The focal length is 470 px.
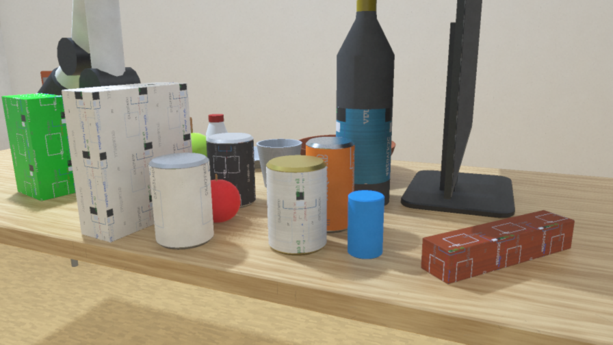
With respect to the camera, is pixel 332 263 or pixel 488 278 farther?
pixel 332 263

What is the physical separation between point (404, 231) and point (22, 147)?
63.7 cm

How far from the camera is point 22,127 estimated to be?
0.775 metres

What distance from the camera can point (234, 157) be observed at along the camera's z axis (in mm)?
719

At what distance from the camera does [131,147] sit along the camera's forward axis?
627 millimetres

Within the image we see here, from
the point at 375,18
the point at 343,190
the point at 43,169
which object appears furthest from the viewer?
the point at 43,169

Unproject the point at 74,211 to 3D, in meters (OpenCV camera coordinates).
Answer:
(-0.362, 0.061, 0.736)

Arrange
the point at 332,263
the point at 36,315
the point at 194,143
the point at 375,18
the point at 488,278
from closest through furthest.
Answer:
the point at 488,278 → the point at 332,263 → the point at 375,18 → the point at 194,143 → the point at 36,315

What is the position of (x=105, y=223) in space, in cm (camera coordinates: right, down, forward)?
(-26.1, 6.6, 61.2)

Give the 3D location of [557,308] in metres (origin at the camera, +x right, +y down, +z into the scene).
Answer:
(0.240, 0.130, 0.452)

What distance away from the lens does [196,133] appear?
966 millimetres

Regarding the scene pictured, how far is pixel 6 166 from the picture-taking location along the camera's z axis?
3.379 feet

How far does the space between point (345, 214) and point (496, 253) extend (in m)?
0.198

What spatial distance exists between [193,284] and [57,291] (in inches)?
64.64

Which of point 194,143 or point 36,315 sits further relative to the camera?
point 36,315

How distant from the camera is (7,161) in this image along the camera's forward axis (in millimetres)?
1081

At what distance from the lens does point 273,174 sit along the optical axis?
1.819ft

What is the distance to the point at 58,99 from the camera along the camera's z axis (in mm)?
787

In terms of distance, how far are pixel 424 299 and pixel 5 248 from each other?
2.476 meters

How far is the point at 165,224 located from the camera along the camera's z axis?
22.96 inches

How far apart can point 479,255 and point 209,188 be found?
332 millimetres

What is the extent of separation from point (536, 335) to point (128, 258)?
46.4cm

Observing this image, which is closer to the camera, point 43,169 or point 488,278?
point 488,278
